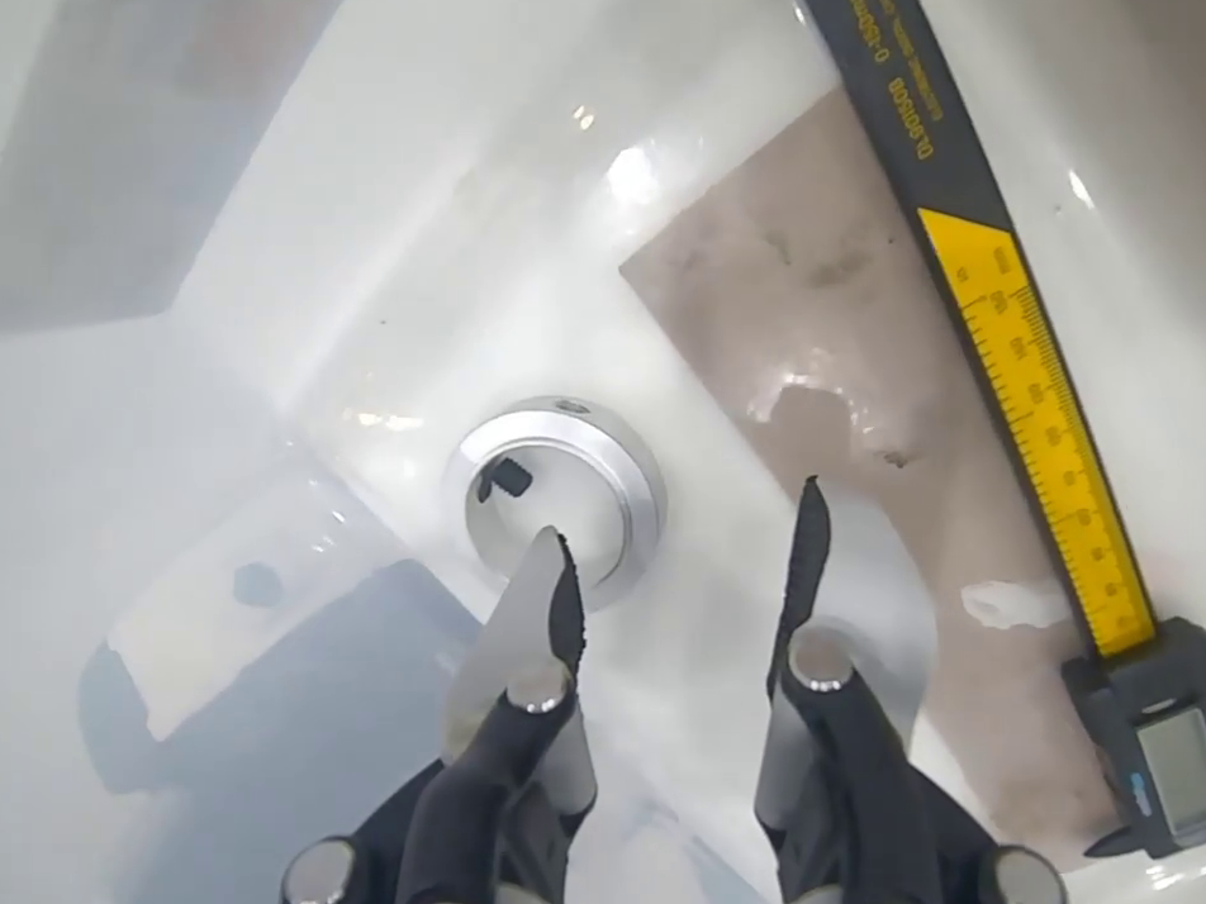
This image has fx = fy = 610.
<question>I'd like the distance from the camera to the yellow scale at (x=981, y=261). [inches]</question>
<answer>It's about 4.3 inches away.</answer>
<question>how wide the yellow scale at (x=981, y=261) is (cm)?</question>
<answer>I'd estimate 1.4 centimetres.</answer>
